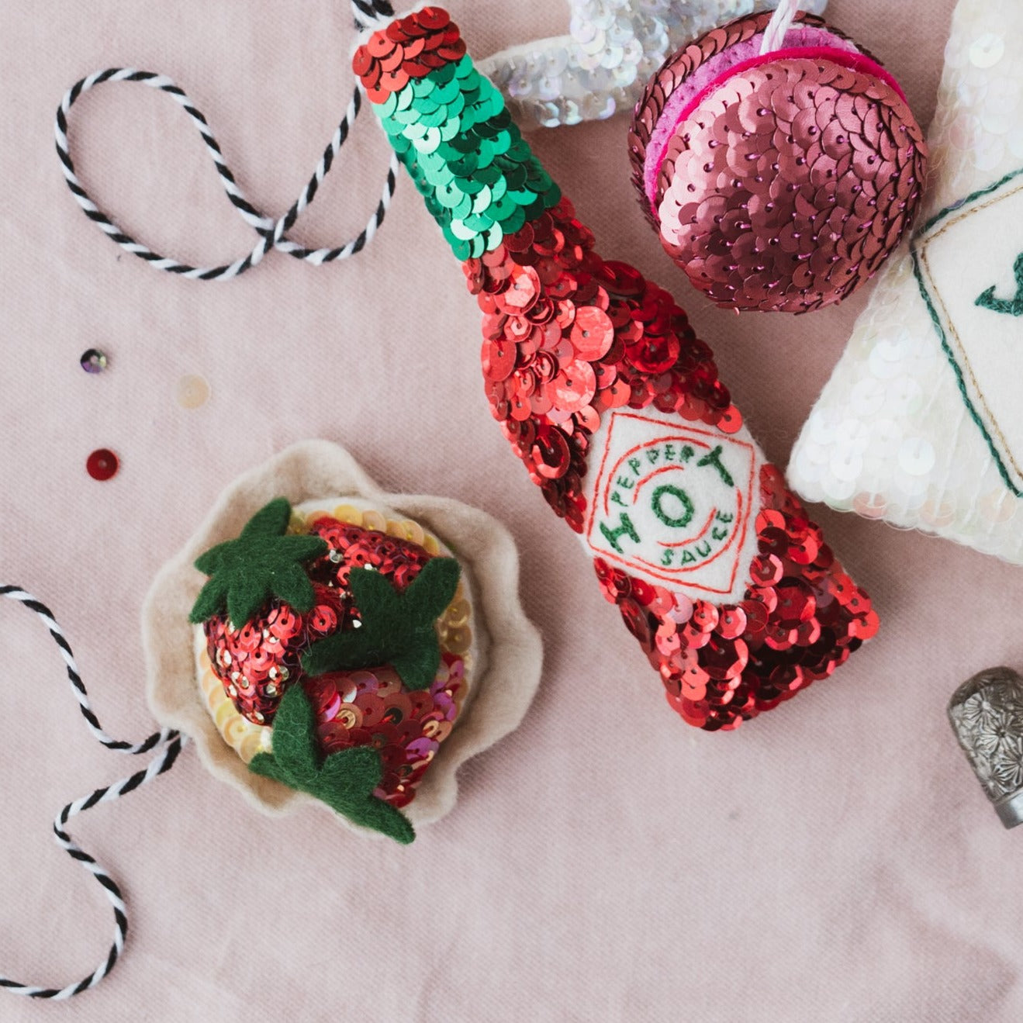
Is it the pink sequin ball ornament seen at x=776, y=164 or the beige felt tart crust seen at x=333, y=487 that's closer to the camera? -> pink sequin ball ornament
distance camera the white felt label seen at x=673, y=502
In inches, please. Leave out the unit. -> 8.3
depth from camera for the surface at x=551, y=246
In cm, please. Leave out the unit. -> 20.8
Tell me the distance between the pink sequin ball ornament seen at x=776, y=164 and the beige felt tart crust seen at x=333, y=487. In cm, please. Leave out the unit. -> 9.0
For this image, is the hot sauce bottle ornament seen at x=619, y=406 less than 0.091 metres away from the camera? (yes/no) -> no
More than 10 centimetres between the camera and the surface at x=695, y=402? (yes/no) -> yes
